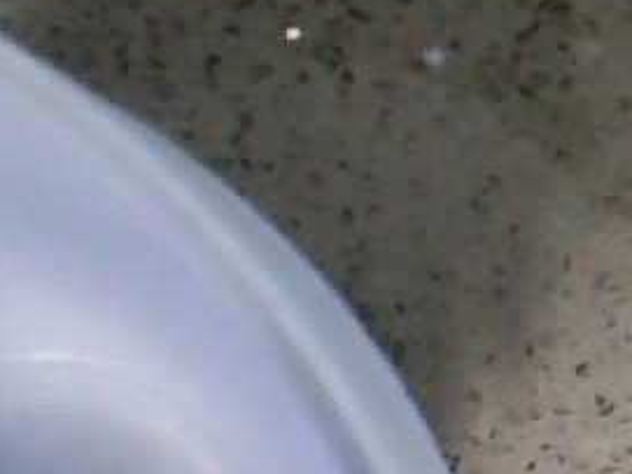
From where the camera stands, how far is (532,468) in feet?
0.51

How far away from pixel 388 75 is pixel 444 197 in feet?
0.06

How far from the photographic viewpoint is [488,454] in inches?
6.21

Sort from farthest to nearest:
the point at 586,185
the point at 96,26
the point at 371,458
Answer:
the point at 96,26, the point at 586,185, the point at 371,458

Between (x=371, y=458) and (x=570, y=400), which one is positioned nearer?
(x=371, y=458)

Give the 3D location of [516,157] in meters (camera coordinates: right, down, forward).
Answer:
(0.027, -0.011, 0.154)

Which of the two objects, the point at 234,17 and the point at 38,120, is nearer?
the point at 38,120

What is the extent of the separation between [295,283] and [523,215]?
0.203 feet

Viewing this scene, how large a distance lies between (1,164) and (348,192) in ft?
0.16

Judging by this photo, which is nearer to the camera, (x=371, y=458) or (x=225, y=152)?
(x=371, y=458)

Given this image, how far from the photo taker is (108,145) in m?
0.10

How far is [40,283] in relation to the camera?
0.490 ft

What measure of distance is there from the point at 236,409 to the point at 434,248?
35 mm

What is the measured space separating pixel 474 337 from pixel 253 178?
0.126 feet

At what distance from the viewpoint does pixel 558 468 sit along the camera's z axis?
0.15 meters

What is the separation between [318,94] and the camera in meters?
0.16

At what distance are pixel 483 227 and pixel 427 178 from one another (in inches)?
0.41

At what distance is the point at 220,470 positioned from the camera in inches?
5.92

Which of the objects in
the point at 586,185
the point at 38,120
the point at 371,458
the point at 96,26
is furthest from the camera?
the point at 96,26

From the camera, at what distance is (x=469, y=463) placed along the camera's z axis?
0.521 feet

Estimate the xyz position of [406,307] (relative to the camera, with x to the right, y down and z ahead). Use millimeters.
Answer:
(13, 10, 160)

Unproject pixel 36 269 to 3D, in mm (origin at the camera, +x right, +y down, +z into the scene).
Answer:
(-34, 4, 147)

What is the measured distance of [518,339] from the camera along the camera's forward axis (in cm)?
15.5
